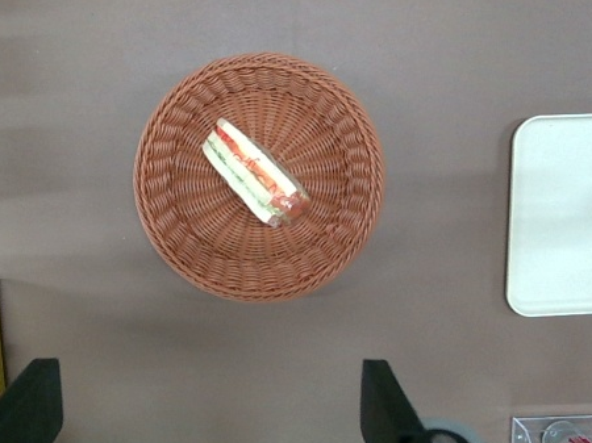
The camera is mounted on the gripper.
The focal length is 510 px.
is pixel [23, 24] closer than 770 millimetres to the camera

Yes

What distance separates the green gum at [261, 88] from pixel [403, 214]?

I don't see any green gum in this image.

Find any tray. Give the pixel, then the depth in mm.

[579, 225], 671 millimetres

